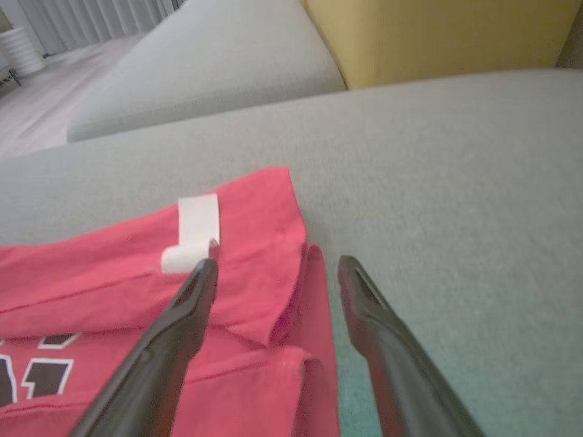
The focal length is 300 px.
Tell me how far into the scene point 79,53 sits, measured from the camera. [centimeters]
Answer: 295.3 cm.
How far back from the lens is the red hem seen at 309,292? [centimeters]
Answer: 15.7 cm.
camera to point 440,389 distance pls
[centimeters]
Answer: 5.9 cm.
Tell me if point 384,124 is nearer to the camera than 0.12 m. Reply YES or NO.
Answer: NO.
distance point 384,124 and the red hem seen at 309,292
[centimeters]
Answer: 19.5 cm.
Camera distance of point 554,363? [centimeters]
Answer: 13.0 cm.
